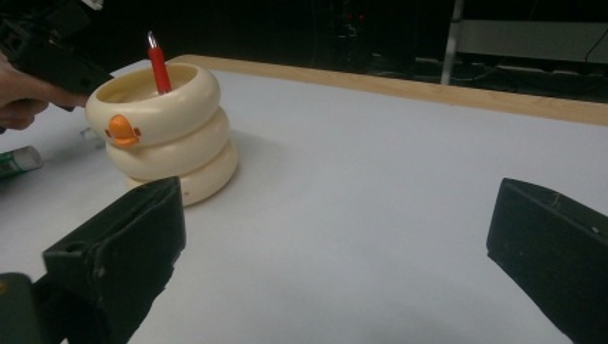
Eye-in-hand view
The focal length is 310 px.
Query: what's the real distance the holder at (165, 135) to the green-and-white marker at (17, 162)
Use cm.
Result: Just about 23.4cm.
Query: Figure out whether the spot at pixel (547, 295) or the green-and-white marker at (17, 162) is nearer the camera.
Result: The spot at pixel (547, 295), it seems.
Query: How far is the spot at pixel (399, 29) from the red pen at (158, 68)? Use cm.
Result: Roughly 171.5cm.
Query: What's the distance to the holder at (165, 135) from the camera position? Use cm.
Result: Maybe 22.4cm.
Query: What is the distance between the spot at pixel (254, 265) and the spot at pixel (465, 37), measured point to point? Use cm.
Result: The distance is about 164.4cm.
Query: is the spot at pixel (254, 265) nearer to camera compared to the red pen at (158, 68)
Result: yes
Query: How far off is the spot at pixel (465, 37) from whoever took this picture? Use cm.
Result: I'd say 146.5cm.
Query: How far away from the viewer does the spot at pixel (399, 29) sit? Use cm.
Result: Close to 169.1cm.
